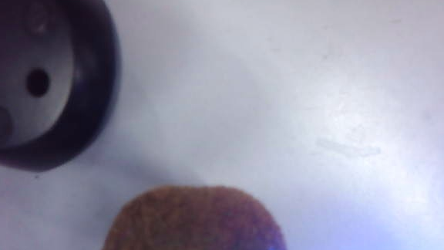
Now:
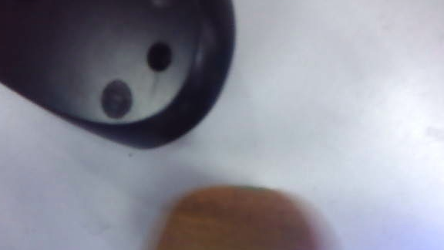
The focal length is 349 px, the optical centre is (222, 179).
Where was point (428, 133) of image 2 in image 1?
[319, 142]
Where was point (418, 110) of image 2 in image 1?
[309, 122]
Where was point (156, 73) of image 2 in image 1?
[36, 98]
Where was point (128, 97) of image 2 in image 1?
[9, 122]
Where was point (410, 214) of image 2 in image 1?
[310, 217]
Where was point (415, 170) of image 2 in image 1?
[310, 176]
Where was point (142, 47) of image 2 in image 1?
[20, 72]
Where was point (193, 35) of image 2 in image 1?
[71, 59]
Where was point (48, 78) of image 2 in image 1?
out of view
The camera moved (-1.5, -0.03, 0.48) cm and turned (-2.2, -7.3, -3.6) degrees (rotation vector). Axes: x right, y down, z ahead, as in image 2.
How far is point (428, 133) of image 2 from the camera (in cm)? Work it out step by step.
Same point in image 1: (319, 142)
Lens distortion: small
With the camera's turn undone = (319, 142) rotated by (2.2, 7.3, 3.6) degrees = (372, 134)
Shift in x = 372 − 428 = -56 px
Pixels from centre = 372 − 222 = 150 px
Depth = (focal length × move right − pixels from centre × move ahead) ÷ shift = (349 × (-1.5) − 150 × 0.48) ÷ (-56) = (-523.5 − 72) ÷ (-56) = -595.5 ÷ (-56) = 10.6 cm
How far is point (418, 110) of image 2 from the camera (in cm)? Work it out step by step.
Same point in image 1: (309, 122)
Lens distortion: small
With the camera's turn undone = (309, 122) rotated by (2.2, 7.3, 3.6) degrees = (363, 113)
Shift in x = 363 − 418 = -55 px
Pixels from centre = 363 − 222 = 141 px
Depth = (focal length × move right − pixels from centre × move ahead) ÷ shift = (349 × (-1.5) − 141 × 0.48) ÷ (-55) = (-523.5 − 67.68) ÷ (-55) = -591.18 ÷ (-55) = 10.7 cm
